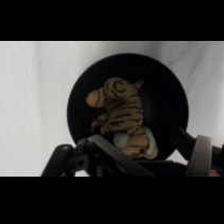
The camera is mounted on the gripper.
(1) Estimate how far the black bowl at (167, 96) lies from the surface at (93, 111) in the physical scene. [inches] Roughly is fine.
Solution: 5 inches
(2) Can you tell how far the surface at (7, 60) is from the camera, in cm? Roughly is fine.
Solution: 24 centimeters
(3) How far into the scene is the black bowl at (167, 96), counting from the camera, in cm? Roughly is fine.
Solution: 21 centimeters
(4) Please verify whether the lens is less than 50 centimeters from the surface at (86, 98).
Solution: yep
